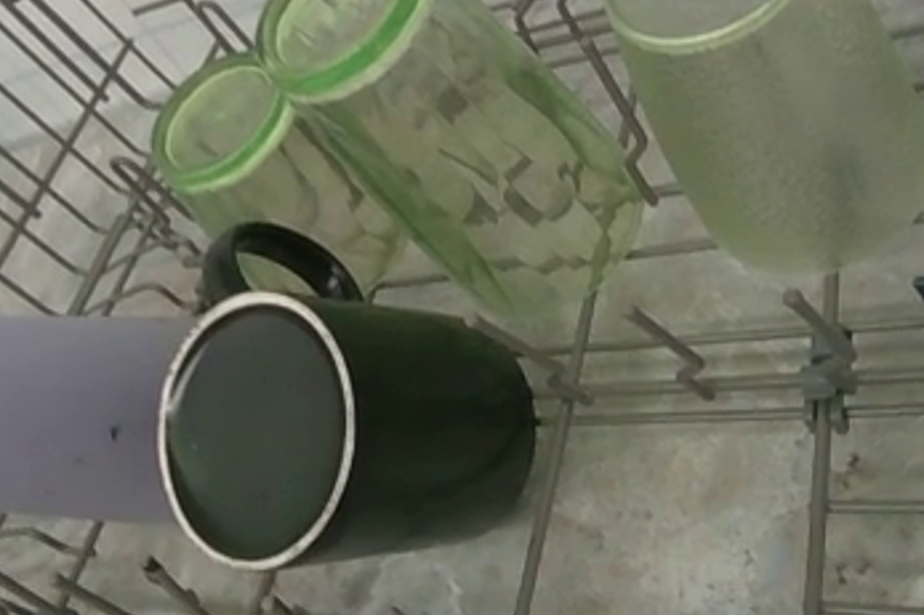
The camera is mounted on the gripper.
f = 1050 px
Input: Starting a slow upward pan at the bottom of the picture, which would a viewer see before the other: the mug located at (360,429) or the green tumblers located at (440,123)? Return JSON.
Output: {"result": "the mug"}
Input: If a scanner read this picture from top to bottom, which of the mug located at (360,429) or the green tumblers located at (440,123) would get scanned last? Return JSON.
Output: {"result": "the mug"}
